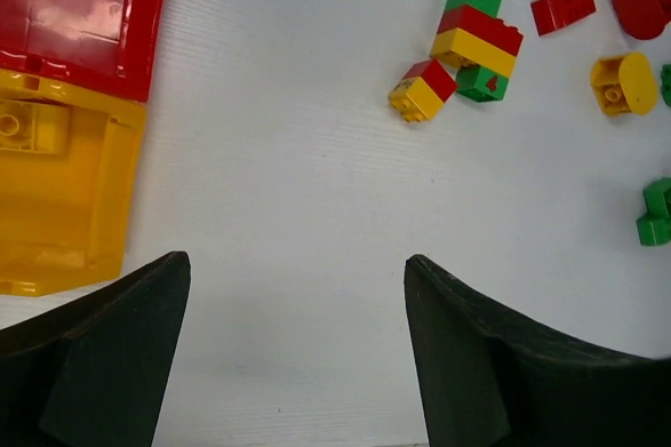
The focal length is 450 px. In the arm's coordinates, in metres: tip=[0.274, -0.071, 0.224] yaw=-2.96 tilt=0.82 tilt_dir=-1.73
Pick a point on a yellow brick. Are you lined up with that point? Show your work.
Yellow brick: pixel (13, 122)
Spot straight below the gripper: (212, 203)
Gap right in the picture ≈ -0.126 m
Gap up in the picture ≈ 0.057 m
Picture right, in the arm's axes = (cos(yaw), sin(yaw)) = (cos(-2.96), sin(-2.96)) = (-0.984, -0.181)
Picture up, in the arm's axes = (-sin(yaw), cos(yaw)) = (0.181, -0.984)
Move = gap right · picture right + gap up · picture up = -0.126 · (-0.984, -0.181) + 0.057 · (0.181, -0.984) = (0.134, -0.033) m
Target = tip + move = (0.274, -0.071) + (0.134, -0.033) = (0.408, -0.104) m
Length of the move = √(0.134² + (-0.033)²) = 0.138 m
Lined up (within 0.02 m)? 0.138 ≥ 0.02, so no
